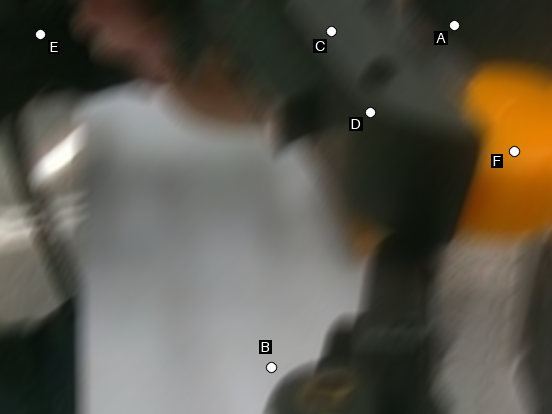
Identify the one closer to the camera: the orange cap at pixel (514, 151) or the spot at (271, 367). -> orange cap at pixel (514, 151)
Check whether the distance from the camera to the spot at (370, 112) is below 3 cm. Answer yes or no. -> no
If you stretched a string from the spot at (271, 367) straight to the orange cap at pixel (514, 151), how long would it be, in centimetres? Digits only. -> 22.5
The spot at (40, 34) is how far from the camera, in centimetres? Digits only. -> 20.5
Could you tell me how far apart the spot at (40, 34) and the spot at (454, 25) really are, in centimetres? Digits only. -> 14.6
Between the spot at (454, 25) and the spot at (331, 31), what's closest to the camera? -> spot at (331, 31)
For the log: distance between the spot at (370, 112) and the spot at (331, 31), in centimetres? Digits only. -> 1.0
